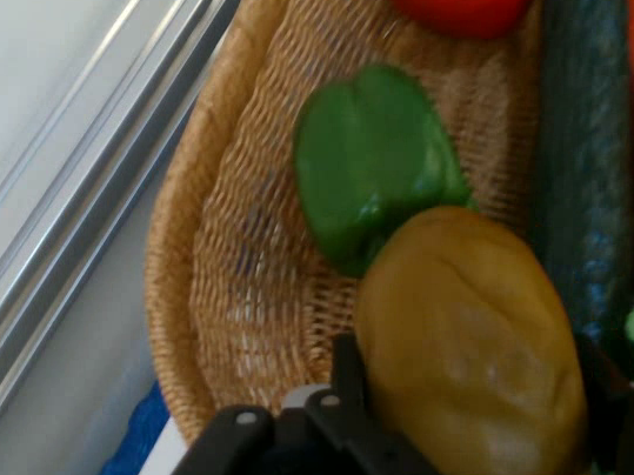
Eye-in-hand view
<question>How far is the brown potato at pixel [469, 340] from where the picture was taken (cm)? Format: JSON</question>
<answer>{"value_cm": 14.8}</answer>
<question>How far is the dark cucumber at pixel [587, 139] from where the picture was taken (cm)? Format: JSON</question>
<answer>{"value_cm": 28.1}</answer>
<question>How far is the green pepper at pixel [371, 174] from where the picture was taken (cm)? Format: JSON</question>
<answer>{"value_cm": 27.6}</answer>
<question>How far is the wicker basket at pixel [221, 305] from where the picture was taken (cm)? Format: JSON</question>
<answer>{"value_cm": 29.8}</answer>
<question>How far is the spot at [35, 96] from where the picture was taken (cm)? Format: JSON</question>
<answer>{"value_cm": 42.1}</answer>
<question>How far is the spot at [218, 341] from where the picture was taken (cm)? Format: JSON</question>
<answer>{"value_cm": 29.1}</answer>
